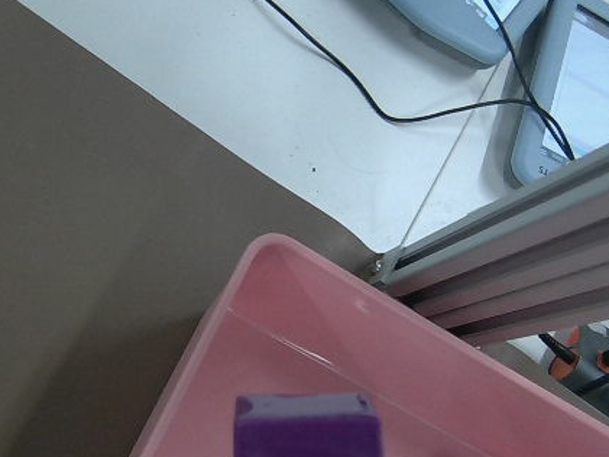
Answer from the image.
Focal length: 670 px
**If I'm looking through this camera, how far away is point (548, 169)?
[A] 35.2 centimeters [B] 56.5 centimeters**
B

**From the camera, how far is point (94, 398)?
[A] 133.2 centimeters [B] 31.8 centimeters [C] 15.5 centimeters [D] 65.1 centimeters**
B

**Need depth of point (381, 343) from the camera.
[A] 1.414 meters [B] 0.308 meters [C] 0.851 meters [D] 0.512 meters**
B

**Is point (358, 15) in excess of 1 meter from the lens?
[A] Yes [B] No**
B

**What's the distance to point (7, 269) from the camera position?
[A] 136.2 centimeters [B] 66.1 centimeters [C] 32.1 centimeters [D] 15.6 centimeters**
C

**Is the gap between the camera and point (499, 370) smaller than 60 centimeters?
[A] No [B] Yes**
B

